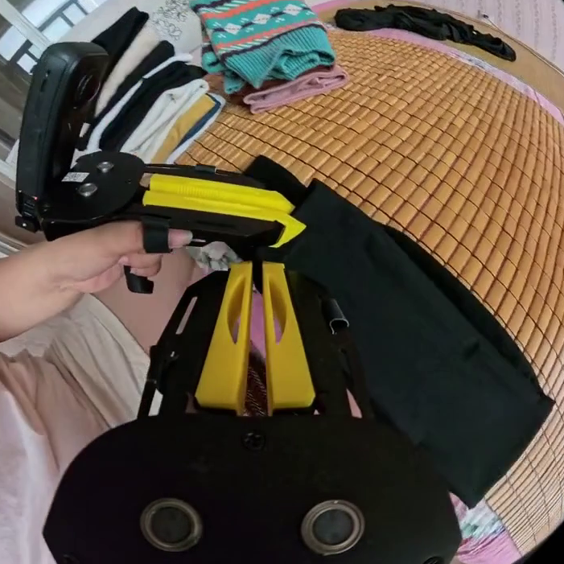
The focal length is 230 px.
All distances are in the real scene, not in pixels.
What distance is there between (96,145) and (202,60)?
343 mm

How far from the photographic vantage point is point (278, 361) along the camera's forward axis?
0.07m

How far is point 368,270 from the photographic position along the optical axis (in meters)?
0.29

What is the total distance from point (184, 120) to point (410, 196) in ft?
1.83

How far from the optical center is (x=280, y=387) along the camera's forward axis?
0.07m

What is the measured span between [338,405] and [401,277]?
26.3 centimetres

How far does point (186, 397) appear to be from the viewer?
0.191ft

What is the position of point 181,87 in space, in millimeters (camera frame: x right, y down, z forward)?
(-235, -481, 389)

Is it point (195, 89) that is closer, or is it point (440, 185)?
point (440, 185)

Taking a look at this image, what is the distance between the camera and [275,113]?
0.47m

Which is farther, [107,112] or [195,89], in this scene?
[195,89]

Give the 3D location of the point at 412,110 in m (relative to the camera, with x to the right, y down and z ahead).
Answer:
(0.309, -0.368, 0.373)

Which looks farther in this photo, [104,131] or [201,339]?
[104,131]

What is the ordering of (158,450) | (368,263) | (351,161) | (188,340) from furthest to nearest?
(351,161), (368,263), (188,340), (158,450)

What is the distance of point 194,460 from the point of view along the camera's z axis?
0.132 feet

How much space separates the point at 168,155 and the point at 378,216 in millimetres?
552

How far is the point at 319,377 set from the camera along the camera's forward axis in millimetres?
68

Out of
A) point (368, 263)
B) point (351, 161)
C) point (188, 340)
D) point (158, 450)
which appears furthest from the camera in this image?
point (351, 161)

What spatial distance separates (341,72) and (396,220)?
41.9 centimetres

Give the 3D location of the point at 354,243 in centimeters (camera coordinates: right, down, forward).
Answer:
(10.3, -5.3, 30.8)

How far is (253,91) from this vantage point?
1.473ft

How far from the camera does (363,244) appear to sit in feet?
1.00

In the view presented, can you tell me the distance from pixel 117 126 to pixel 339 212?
553 mm
